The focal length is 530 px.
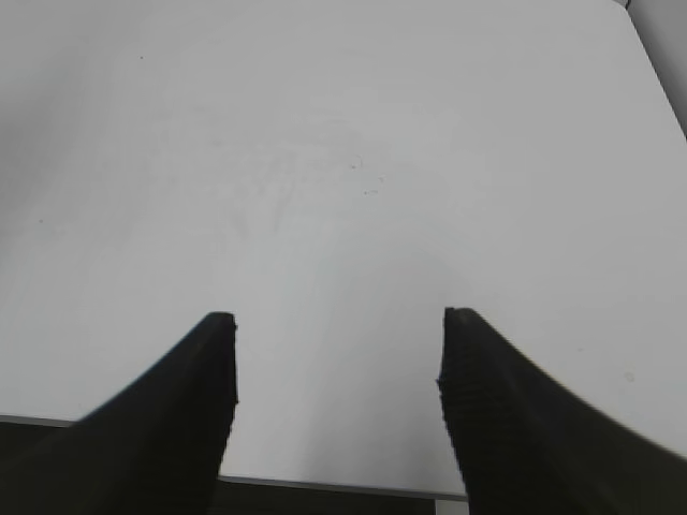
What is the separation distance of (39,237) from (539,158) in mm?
437

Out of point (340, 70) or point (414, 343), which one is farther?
point (340, 70)

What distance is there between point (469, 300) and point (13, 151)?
0.419 metres

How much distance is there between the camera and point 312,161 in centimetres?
48.2

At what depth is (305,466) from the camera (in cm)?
32.7

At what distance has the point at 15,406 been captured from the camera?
34.2 centimetres

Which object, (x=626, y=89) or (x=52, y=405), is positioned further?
(x=626, y=89)

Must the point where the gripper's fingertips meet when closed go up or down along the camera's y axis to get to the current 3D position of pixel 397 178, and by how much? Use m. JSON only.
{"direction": "up", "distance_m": 0.079}

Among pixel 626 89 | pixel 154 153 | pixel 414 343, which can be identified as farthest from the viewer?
pixel 626 89

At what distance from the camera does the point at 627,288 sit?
41.3 centimetres

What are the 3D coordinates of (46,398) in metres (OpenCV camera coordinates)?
(-0.195, 0.105, 0.346)

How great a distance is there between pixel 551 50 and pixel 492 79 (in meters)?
0.094

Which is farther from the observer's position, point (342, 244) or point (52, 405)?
point (342, 244)

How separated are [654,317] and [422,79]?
0.316m

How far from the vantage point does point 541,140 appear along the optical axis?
0.510m

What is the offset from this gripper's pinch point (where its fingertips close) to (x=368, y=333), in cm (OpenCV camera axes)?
(1.8, 4.4, 26.0)

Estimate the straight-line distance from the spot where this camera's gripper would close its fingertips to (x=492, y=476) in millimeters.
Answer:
43

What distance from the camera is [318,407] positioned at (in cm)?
34.9

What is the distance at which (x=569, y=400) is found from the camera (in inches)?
3.23

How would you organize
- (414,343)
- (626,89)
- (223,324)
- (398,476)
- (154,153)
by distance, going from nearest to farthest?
(223,324) < (398,476) < (414,343) < (154,153) < (626,89)

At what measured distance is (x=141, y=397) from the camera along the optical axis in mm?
83

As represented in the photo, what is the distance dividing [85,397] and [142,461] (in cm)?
32.4

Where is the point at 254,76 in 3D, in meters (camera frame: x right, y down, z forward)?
(-0.095, -0.169, 0.553)

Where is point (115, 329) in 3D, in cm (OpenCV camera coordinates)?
(-16.4, 6.5, 37.7)

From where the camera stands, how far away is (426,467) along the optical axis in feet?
1.081

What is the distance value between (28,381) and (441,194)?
34.2 centimetres

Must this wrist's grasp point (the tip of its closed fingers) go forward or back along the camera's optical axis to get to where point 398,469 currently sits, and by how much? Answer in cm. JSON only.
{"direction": "forward", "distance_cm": 20.7}
